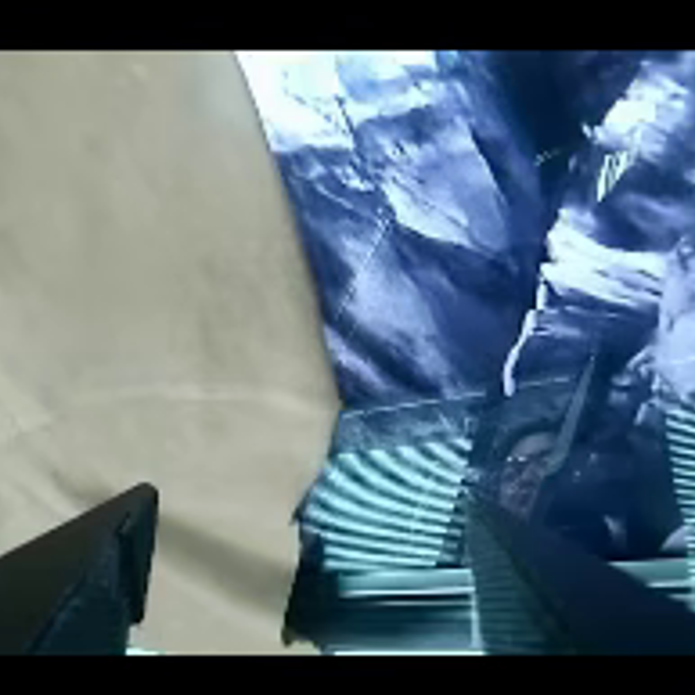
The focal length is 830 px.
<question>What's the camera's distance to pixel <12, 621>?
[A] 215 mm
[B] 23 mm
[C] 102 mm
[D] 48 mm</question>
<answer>C</answer>
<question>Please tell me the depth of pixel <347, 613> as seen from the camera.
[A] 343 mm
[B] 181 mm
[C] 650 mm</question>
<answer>A</answer>
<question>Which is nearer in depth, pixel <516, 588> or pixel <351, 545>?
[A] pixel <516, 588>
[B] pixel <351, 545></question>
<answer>A</answer>
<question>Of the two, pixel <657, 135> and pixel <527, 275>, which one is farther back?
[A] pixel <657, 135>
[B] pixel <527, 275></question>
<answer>B</answer>
